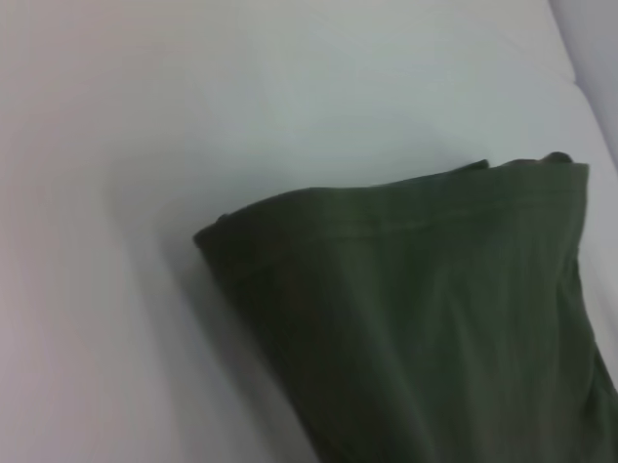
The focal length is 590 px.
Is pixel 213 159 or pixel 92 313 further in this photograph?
pixel 213 159

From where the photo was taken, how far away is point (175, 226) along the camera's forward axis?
0.192 meters

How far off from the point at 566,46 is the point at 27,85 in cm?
67.1

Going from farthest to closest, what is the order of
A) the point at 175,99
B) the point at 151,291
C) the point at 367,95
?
the point at 367,95, the point at 175,99, the point at 151,291

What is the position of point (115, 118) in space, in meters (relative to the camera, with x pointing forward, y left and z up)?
(0.190, 0.062, 0.036)

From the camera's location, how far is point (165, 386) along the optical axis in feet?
0.556

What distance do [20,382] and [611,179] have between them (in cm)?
63.3

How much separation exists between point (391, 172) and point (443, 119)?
0.092 m

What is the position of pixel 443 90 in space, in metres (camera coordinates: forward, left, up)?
(0.393, -0.088, 0.092)

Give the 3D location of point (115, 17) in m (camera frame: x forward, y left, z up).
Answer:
(0.208, 0.067, 0.074)

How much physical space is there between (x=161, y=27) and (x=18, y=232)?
0.340ft

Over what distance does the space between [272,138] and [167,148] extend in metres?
0.056

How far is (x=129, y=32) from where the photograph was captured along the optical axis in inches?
8.25

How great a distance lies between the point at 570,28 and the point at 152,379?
2.269 ft

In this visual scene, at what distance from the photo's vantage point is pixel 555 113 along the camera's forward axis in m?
0.564

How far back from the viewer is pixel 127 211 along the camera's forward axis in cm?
18.1

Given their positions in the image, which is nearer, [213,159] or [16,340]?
[16,340]

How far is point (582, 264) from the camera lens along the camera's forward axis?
466mm

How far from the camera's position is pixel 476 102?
0.430 meters

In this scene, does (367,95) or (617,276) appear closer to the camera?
(367,95)

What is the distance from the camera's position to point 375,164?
296 mm

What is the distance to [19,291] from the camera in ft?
0.490

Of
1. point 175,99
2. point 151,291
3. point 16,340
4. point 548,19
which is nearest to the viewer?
point 16,340
